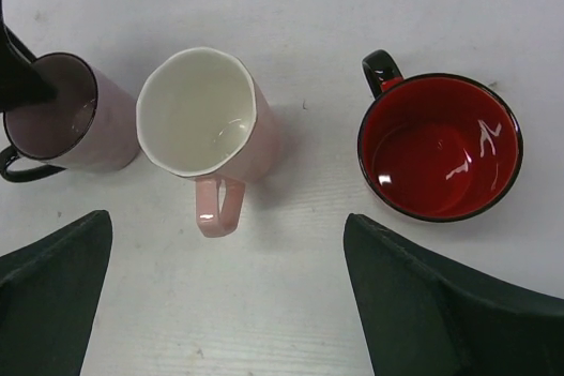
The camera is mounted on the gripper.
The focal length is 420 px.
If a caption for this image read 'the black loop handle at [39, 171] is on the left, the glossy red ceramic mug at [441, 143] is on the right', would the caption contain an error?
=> No
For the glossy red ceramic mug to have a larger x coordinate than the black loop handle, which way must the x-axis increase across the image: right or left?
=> Right
